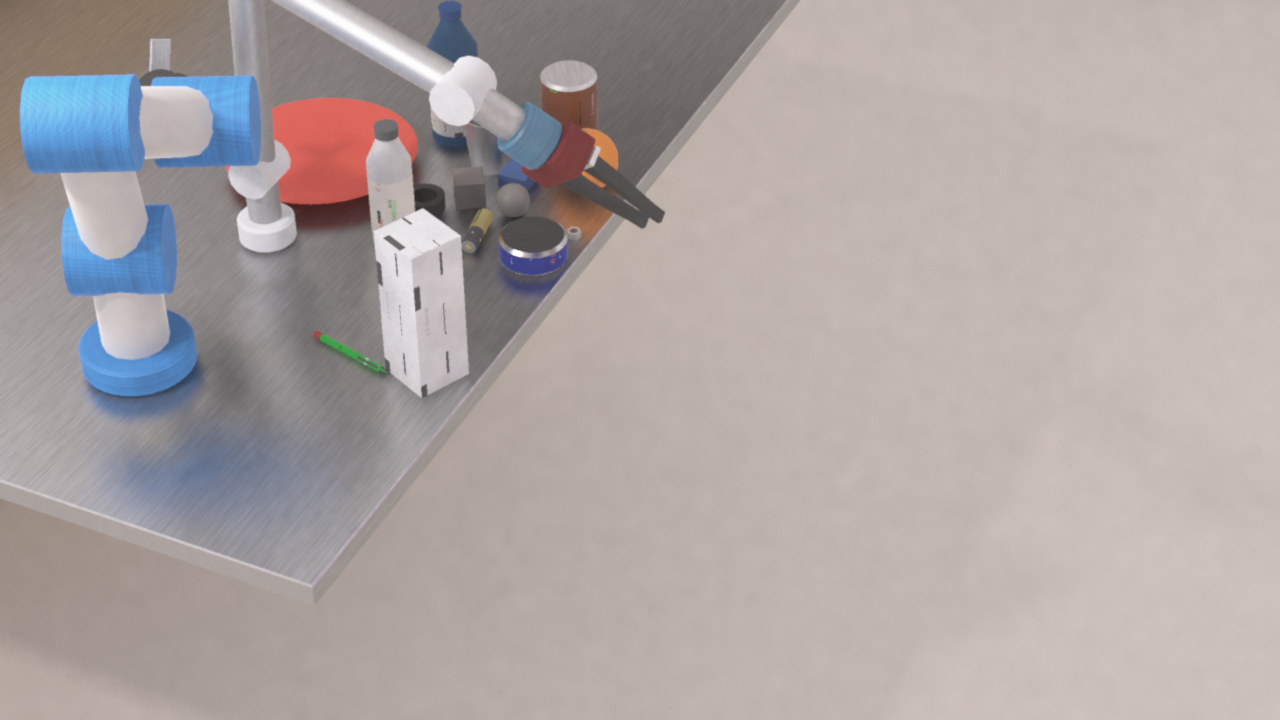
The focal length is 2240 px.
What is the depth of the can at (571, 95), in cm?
288.0
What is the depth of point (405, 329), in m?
2.516
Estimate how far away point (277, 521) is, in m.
2.397
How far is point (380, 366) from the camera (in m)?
2.590
